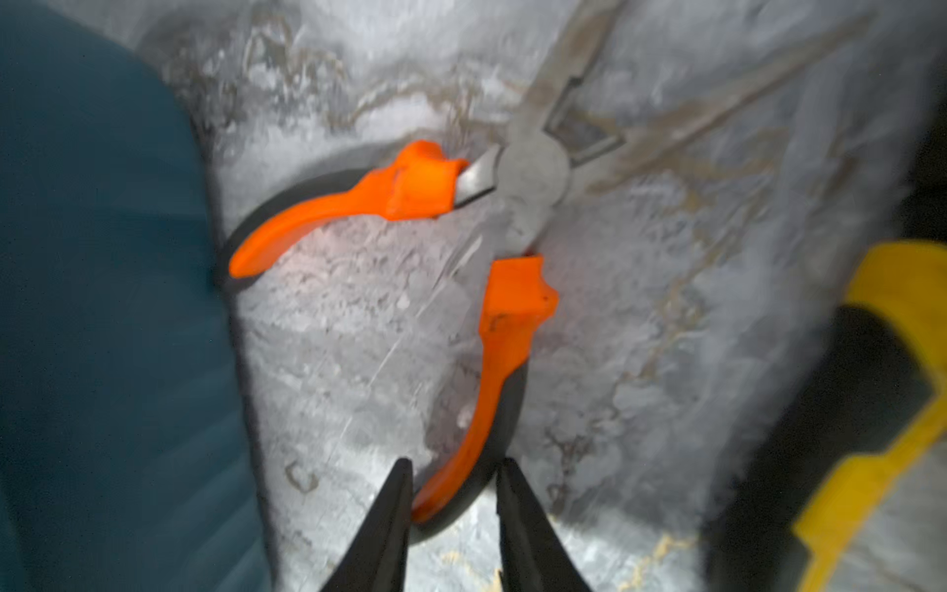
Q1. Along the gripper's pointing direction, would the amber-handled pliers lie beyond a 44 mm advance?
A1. no

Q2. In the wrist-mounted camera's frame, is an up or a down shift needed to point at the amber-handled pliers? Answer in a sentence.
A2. To aim directly at the amber-handled pliers, the end effector must shift, in its own camera frame, up.

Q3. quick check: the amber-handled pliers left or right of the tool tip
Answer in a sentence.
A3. Compared with the jaws, the amber-handled pliers are off to the left.

